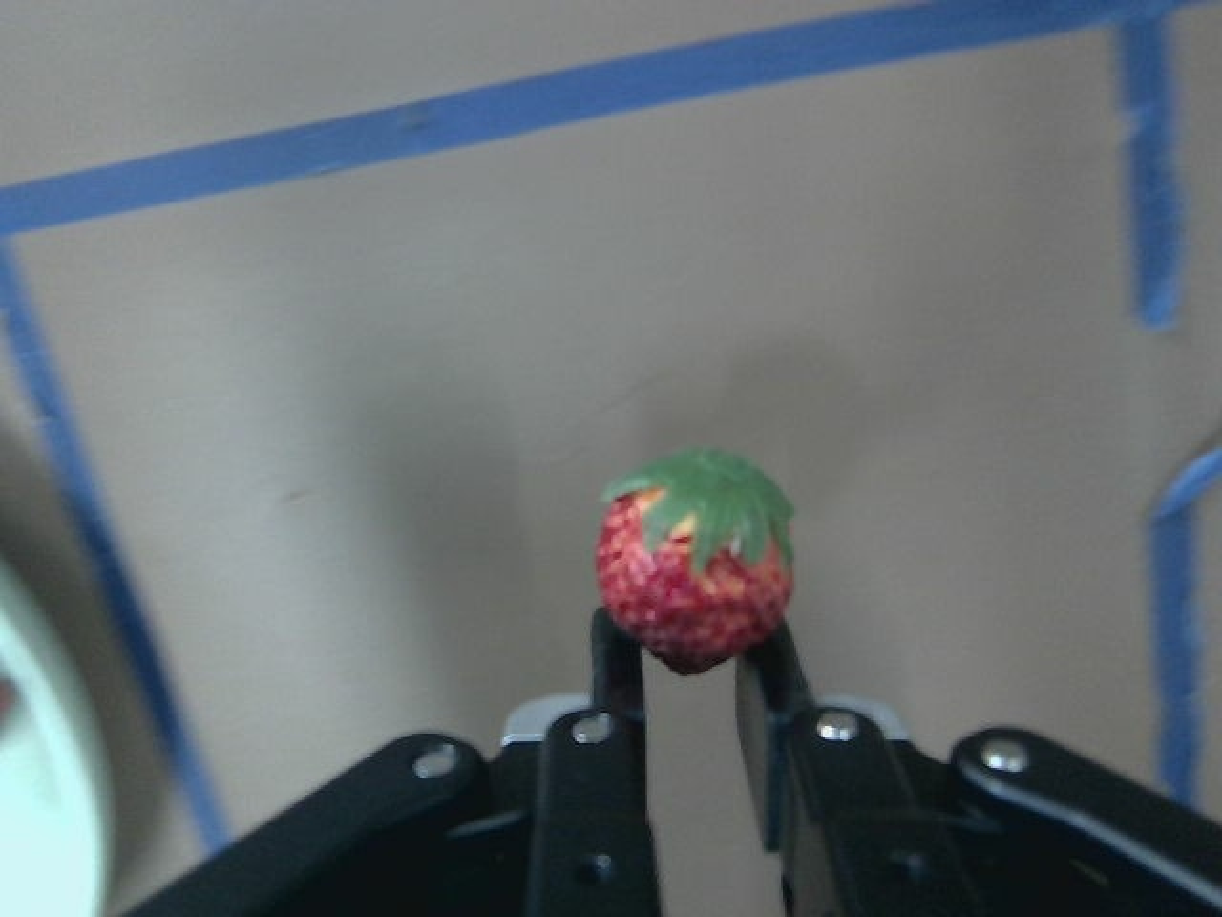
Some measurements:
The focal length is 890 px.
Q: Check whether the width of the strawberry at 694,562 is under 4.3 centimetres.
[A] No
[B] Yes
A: [B] Yes
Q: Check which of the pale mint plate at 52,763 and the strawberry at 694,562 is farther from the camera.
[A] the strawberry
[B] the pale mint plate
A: [B] the pale mint plate
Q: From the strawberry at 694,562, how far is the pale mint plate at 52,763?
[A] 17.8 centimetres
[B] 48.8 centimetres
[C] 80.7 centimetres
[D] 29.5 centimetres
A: [A] 17.8 centimetres
